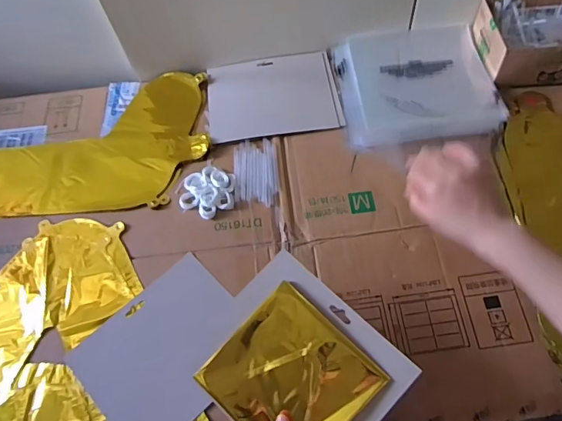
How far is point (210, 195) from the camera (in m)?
0.593
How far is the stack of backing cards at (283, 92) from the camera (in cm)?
68.0
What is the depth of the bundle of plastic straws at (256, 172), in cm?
61.5
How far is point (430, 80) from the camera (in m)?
0.656
